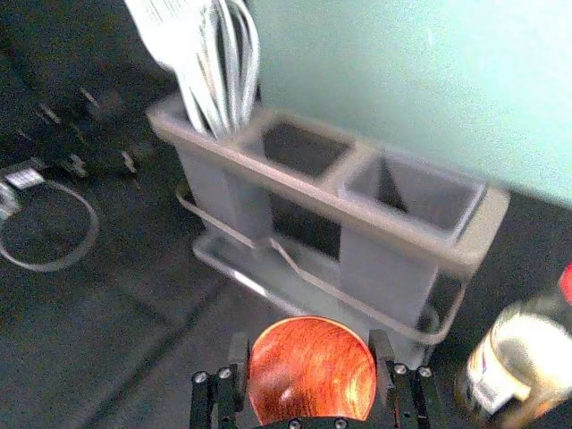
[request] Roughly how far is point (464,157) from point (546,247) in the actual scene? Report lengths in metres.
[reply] Approximately 0.449 m.
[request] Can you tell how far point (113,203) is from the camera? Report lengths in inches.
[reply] It's about 17.2 in away.
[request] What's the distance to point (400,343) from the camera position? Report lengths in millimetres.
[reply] Depth: 271 mm.
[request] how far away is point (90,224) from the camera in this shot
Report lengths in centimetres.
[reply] Roughly 41.2 cm.
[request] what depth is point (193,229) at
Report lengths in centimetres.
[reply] Looks like 39.9 cm.
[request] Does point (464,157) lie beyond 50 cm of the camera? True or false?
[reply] true
